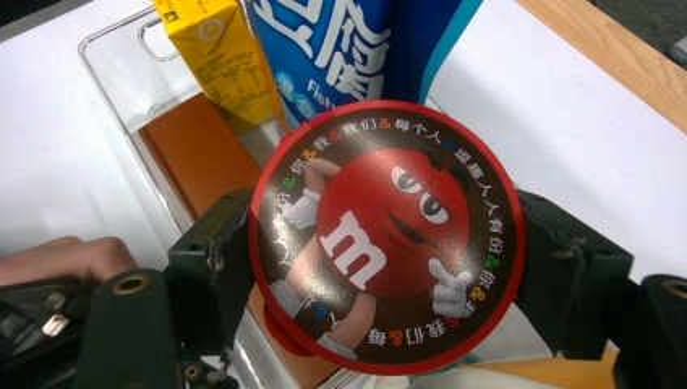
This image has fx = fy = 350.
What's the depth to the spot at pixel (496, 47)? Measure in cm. 30.8 cm
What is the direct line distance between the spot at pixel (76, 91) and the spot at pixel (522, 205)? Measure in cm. 36.3 cm
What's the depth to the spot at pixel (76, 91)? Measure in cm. 30.4 cm
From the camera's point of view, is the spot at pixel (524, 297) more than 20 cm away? No
